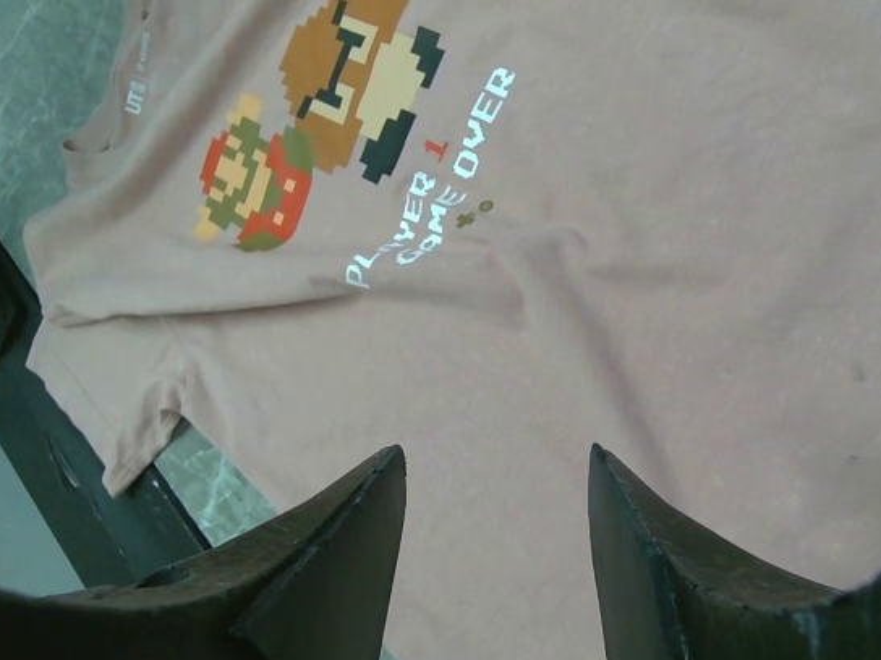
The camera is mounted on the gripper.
Prompt: Which way, right or left, should the sleeve at pixel <112, 372> be shifted to be centred horizontally in the image?
Response: right

Prompt: Where is the t-shirt at pixel <703, 238> vertically in the frame compared to the sleeve at pixel <112, 372>, up or down?
Response: up

Prompt: Give the horizontal direction the t-shirt at pixel <703, 238> has to move in to be centred in the image.
Response: left

